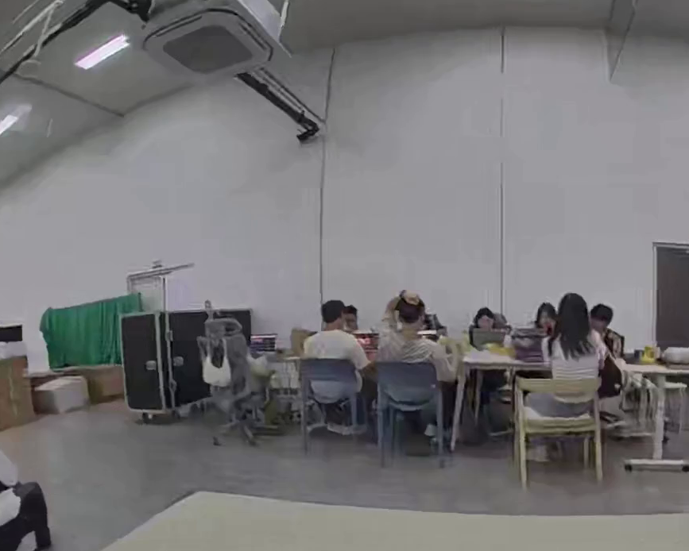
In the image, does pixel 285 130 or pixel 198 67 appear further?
pixel 285 130

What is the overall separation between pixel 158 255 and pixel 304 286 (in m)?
3.12

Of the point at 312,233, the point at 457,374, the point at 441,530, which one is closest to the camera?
the point at 441,530

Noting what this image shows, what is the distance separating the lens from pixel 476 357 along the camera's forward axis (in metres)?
3.49

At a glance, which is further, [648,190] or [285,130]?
[285,130]

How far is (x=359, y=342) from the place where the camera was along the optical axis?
3955 millimetres

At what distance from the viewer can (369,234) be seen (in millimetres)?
6482

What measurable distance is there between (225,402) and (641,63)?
22.420 ft

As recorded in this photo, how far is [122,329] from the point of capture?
5.37 m

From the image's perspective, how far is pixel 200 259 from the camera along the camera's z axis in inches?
300.53

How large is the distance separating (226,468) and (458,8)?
6.32 meters

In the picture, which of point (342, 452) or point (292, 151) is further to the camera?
point (292, 151)

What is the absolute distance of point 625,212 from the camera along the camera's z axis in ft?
16.98

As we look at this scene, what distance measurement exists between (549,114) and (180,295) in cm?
639.5

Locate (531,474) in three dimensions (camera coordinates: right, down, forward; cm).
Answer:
(123.9, 135.3, 267.3)

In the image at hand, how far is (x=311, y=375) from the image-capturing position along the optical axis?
371.7 cm

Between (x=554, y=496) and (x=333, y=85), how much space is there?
660.3 cm

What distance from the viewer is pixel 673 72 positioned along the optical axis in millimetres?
5064

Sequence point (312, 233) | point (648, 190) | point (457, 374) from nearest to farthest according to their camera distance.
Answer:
point (457, 374) < point (648, 190) < point (312, 233)

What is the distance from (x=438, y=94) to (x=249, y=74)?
2699 mm

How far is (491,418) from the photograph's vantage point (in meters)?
4.21

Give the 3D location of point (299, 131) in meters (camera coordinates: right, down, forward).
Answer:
(-0.792, -2.253, 7.091)

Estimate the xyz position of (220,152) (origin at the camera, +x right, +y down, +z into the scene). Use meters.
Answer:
(-2.189, -2.134, 7.683)
